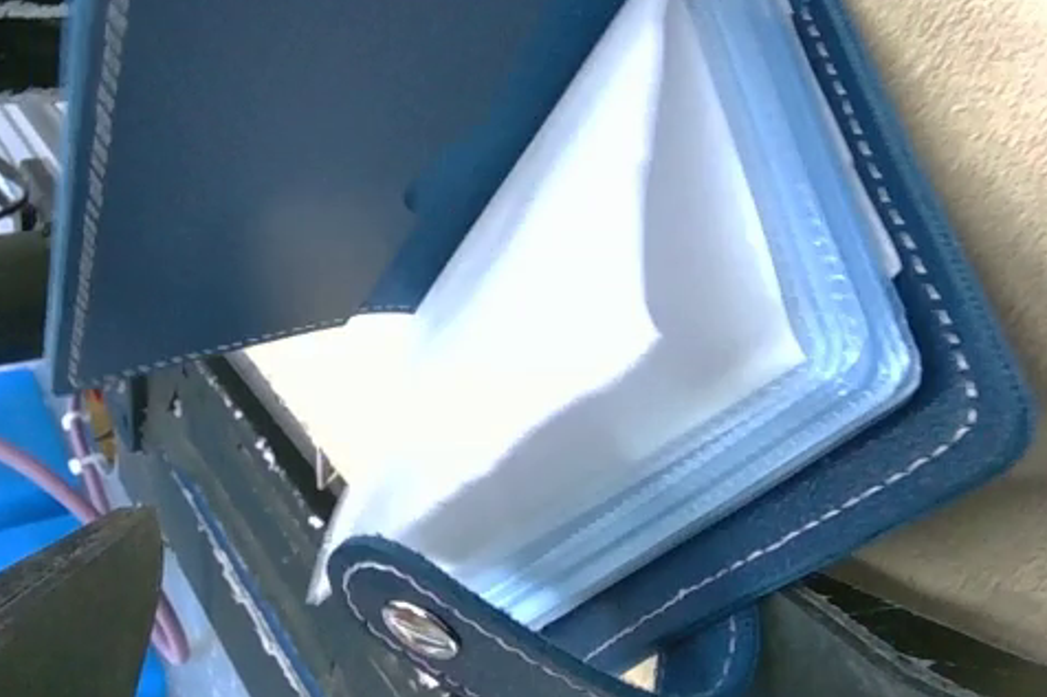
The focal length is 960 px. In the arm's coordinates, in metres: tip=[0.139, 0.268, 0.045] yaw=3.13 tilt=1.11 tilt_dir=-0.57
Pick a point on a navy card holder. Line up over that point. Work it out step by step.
Navy card holder: pixel (335, 34)
Where the gripper would land: (596, 483)
Offset right in the picture ≈ 0.016 m (measured in the arm's xy plane; from this camera angle, the point appears left of the landing spot)
Offset up in the picture ≈ 0.073 m
Picture right, in the arm's axes = (cos(yaw), sin(yaw)) = (cos(3.13), sin(3.13)) = (-1.000, 0.012)
Picture up, in the arm's axes = (-sin(yaw), cos(yaw)) = (-0.012, -1.000)
Move = offset right × picture right + offset up × picture up = 0.016 × (-1.000, 0.012) + 0.073 × (-0.012, -1.000) = (-0.017, -0.073) m
Goal = tip + move = (0.139, 0.268) + (-0.017, -0.073) = (0.122, 0.195) m
Distance to move = √((-0.017)² + (-0.073)²) = 0.075 m
Lined up before moving (within 0.02 m)? 0.075 ≥ 0.02, so no
